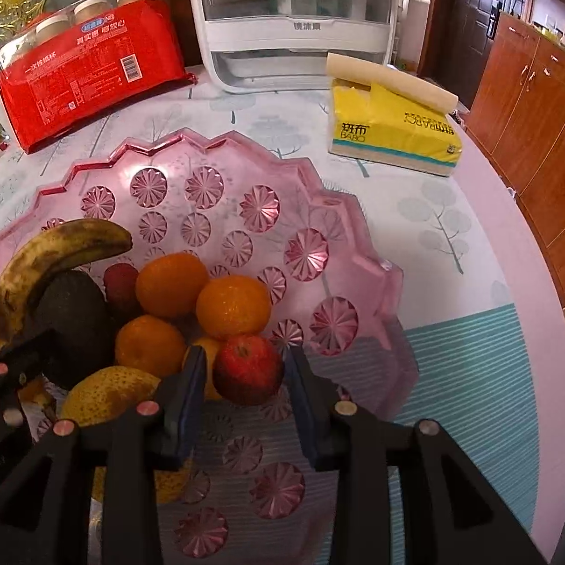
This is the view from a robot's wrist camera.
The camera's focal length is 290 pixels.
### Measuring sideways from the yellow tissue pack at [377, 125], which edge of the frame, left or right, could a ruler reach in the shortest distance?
right

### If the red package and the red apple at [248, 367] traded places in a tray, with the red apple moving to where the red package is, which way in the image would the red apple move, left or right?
left

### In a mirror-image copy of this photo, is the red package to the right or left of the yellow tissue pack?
right

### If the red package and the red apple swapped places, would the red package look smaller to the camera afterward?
no

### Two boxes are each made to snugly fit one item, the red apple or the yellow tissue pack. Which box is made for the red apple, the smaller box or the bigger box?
the smaller box

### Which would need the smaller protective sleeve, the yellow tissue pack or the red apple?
the red apple

